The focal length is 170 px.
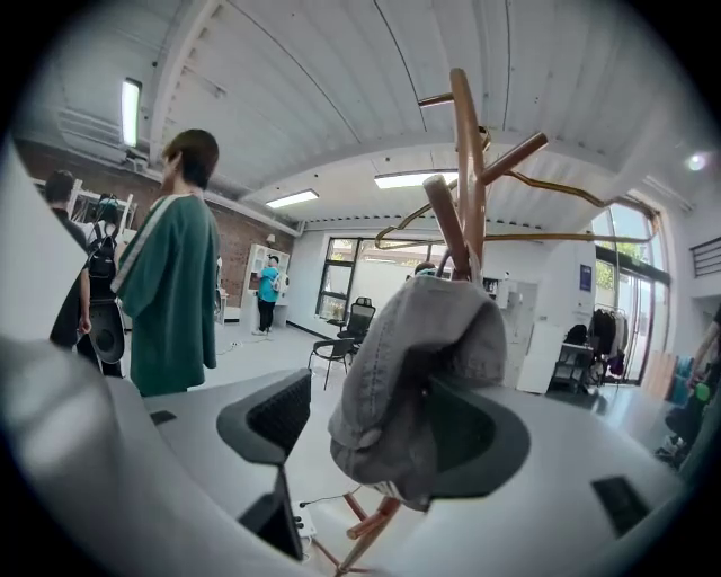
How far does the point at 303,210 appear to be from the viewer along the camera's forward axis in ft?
12.543

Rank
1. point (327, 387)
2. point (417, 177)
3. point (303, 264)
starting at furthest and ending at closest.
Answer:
point (303, 264) > point (327, 387) > point (417, 177)

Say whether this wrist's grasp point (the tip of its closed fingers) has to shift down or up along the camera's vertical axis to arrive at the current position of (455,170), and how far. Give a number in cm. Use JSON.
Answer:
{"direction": "up", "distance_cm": 123.5}

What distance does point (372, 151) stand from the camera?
1.548 meters

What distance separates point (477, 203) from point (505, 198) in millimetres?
2929

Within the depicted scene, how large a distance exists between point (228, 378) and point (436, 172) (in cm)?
330.7

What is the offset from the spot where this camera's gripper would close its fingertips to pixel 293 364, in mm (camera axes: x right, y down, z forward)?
(-1123, 1159, 2418)

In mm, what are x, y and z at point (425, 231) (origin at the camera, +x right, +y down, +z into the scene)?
(1282, -1206, 3290)

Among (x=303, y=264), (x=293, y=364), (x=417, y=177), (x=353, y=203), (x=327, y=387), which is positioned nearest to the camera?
(x=417, y=177)

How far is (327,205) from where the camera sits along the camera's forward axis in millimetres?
3461

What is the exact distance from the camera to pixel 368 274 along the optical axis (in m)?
4.086

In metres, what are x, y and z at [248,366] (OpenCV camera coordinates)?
(-1.628, 1.091, 2.030)

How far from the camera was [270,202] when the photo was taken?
267.9cm

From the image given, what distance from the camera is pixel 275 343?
10.462ft

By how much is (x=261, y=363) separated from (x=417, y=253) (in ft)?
12.001

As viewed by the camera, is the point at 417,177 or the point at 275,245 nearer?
the point at 417,177

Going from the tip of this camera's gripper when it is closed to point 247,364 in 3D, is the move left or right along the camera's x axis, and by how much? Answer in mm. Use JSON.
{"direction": "left", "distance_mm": 1673}

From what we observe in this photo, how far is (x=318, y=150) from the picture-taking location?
1828 millimetres

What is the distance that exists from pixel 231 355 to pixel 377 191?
140.62 inches

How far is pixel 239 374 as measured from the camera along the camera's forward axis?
1777mm

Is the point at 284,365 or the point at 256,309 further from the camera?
the point at 256,309

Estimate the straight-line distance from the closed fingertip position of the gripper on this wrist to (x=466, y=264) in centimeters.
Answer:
14.0

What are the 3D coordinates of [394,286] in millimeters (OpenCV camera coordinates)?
(720, -73, 3804)

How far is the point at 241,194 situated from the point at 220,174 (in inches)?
28.92

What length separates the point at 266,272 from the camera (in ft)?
10.895

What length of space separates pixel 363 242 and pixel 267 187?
2.475 meters
